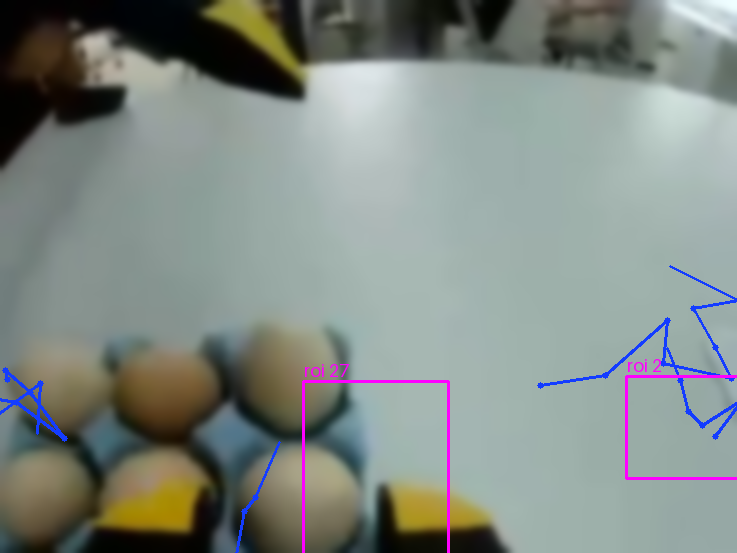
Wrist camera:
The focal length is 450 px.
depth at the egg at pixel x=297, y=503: 0.09 m.
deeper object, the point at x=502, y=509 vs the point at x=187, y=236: The point at x=187, y=236.
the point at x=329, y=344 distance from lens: 0.14 m.
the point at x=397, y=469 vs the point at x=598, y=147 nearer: The point at x=397, y=469.
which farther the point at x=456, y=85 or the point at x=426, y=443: The point at x=456, y=85.
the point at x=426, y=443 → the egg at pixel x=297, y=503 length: 0.08 m.
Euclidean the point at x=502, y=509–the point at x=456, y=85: 0.33 m.
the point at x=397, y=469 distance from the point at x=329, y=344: 0.06 m.
